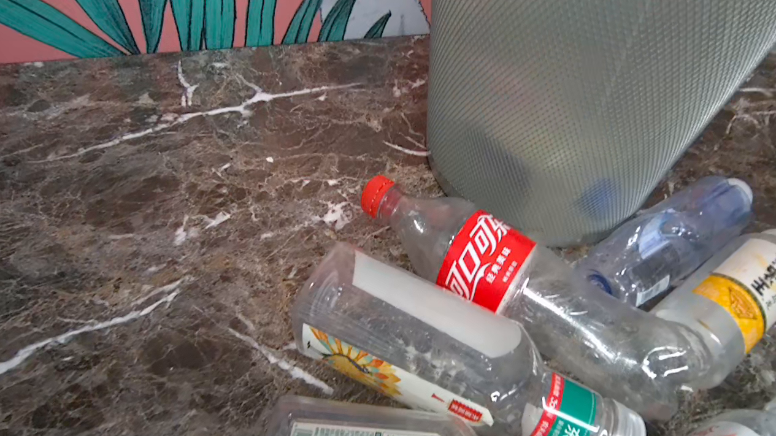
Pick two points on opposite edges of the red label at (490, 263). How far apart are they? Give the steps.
Real span: about 4.6 cm
Opposite edges: (452, 242), (516, 278)
Span in the image = sqrt((516 - 452)^2 + (278 - 242)^2) = 73 px
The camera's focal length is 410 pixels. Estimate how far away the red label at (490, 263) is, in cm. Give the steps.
Depth = focal length * real span / span in the image = 410 * 4.6 / 73 = 25.8 cm
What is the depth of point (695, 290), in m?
0.278
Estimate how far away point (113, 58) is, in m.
0.417
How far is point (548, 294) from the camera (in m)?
0.260
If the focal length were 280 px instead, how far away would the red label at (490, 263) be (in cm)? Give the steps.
Depth = focal length * real span / span in the image = 280 * 4.6 / 73 = 17.6 cm
